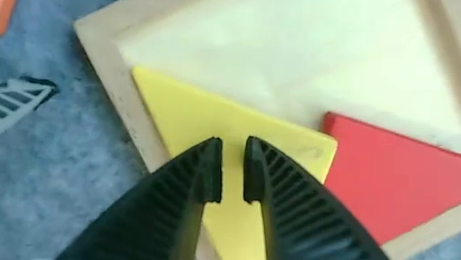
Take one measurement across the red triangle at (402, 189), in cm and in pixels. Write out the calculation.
True size ≈ 3.6 cm
Edge pixels: (386, 242), (418, 140)
Apparent size = √((418 − 386)² + (242 − 140)²) = 107 px
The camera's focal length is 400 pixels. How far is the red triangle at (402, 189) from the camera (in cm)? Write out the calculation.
Distance = focal length × true size ÷ apparent size = 400 × 3.6 ÷ 107 = 13.5 cm
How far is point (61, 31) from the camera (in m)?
0.128
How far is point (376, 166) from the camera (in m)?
0.133
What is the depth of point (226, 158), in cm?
12.7
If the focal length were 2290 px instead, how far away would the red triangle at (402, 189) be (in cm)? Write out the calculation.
Distance = focal length × true size ÷ apparent size = 2290 × 3.6 ÷ 107 = 77.0 cm
